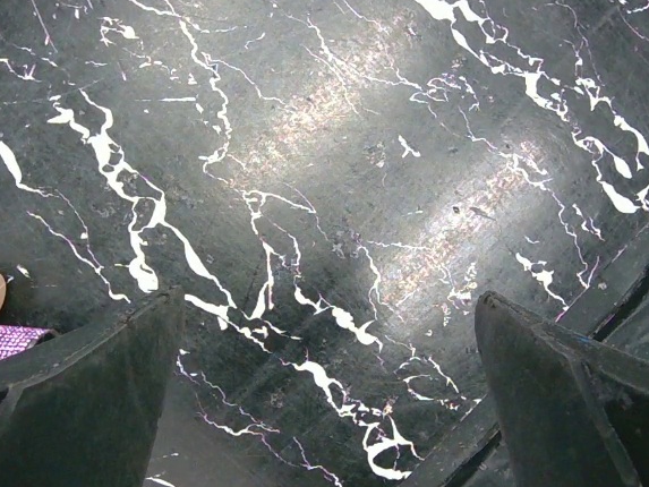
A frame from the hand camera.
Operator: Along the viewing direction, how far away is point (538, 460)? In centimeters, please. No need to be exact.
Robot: In camera coordinates, point (538, 460) has a depth of 10 centimetres.
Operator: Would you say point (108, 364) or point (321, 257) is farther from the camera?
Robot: Measured from the camera, the farther of point (108, 364) and point (321, 257) is point (321, 257).
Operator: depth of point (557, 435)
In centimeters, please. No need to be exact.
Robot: Measured from the camera, point (557, 435) is 10 centimetres away.
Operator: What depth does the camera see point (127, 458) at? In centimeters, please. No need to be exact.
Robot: In this image, the depth of point (127, 458) is roughly 11 centimetres.
